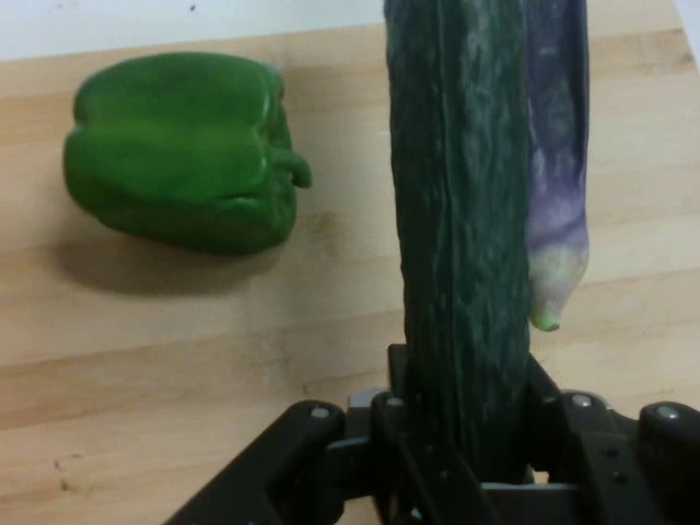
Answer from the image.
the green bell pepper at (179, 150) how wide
8.6 centimeters wide.

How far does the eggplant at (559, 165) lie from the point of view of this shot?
That's 25.2 centimeters.

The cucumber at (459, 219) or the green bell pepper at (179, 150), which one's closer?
The cucumber is nearer.

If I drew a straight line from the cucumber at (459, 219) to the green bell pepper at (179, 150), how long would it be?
The distance is about 12.0 centimeters.

